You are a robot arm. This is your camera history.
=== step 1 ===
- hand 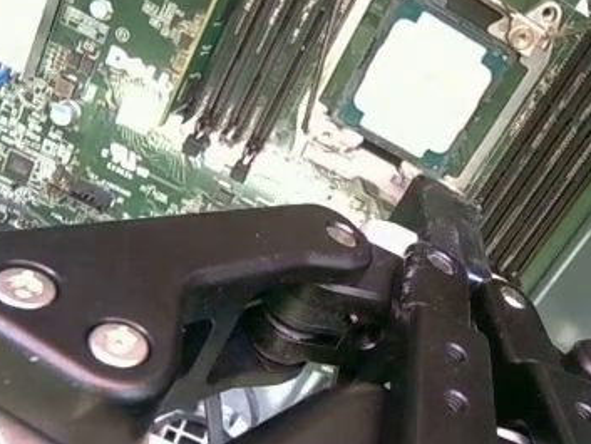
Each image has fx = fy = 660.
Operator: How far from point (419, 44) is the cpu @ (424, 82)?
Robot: 1.5 centimetres
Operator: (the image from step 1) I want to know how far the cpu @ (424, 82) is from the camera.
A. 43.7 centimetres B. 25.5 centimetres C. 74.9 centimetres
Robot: B. 25.5 centimetres
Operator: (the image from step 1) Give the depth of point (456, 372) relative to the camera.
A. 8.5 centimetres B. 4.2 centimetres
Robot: A. 8.5 centimetres
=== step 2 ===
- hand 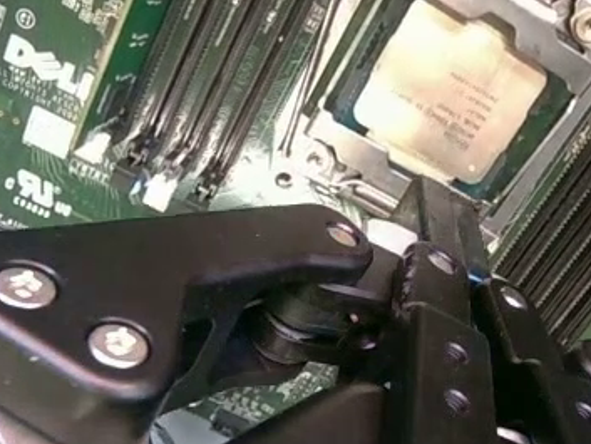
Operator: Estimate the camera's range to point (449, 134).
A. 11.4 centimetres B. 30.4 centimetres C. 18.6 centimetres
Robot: C. 18.6 centimetres
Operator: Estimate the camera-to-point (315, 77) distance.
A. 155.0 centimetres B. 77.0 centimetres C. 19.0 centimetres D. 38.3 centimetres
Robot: C. 19.0 centimetres
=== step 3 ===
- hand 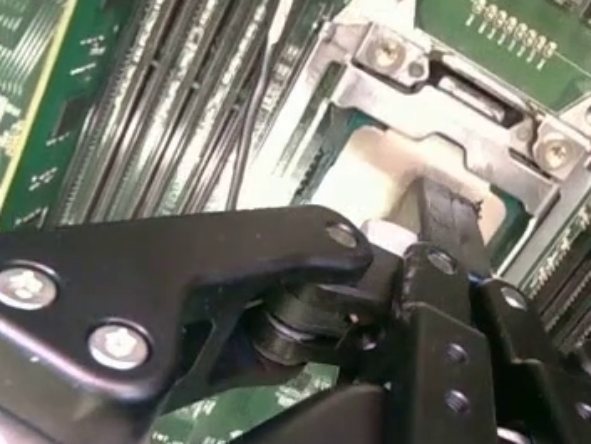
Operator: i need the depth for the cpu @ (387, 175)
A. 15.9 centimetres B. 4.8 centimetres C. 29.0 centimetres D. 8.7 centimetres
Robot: A. 15.9 centimetres
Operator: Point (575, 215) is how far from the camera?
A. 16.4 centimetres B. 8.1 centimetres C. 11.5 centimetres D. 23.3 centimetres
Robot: A. 16.4 centimetres
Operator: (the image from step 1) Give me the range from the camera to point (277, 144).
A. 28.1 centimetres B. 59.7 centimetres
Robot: A. 28.1 centimetres
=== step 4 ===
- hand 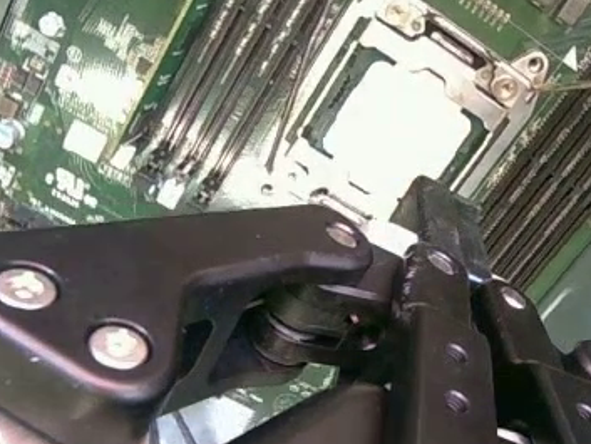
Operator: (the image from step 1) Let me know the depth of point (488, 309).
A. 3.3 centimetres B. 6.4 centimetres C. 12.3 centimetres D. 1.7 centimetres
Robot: C. 12.3 centimetres
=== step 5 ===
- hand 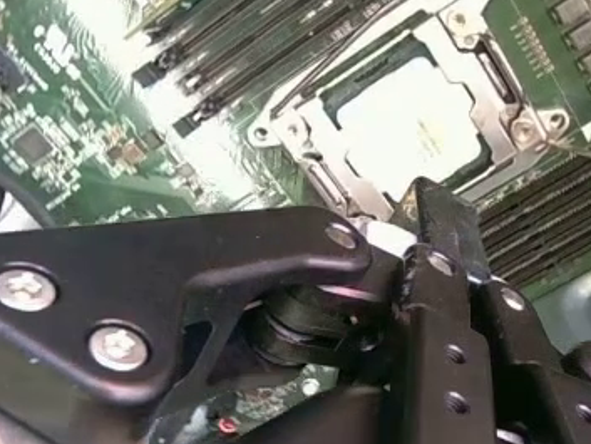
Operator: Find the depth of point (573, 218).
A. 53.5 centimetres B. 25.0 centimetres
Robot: B. 25.0 centimetres
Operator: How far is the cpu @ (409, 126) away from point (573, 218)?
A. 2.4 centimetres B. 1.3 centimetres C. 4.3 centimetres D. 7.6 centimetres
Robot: D. 7.6 centimetres
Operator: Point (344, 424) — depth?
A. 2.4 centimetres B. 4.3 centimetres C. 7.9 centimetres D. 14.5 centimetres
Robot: C. 7.9 centimetres
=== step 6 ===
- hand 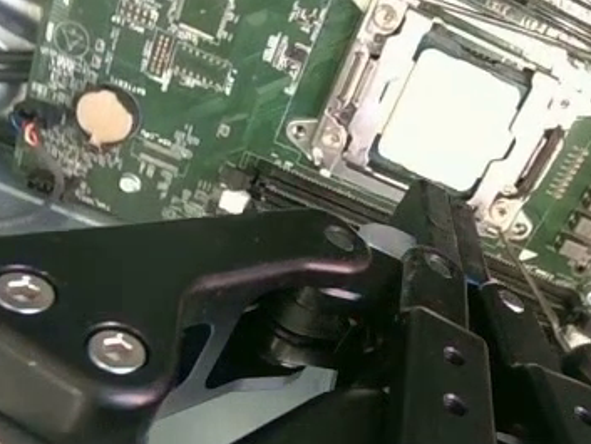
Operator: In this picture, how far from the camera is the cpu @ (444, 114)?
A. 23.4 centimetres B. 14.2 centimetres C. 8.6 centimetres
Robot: A. 23.4 centimetres
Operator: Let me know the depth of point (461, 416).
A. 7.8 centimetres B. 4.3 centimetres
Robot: A. 7.8 centimetres
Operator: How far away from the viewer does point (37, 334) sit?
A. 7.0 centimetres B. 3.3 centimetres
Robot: A. 7.0 centimetres
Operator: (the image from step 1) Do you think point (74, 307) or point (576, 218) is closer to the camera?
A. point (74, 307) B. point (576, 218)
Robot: A. point (74, 307)
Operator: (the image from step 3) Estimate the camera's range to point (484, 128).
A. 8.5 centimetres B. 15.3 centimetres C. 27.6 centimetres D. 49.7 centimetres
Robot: B. 15.3 centimetres
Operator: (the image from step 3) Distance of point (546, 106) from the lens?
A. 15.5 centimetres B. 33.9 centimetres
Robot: A. 15.5 centimetres
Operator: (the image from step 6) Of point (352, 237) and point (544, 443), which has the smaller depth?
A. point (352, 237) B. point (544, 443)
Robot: B. point (544, 443)
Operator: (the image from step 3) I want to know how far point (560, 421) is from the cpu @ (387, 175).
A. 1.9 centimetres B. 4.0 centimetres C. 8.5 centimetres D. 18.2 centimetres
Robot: C. 8.5 centimetres
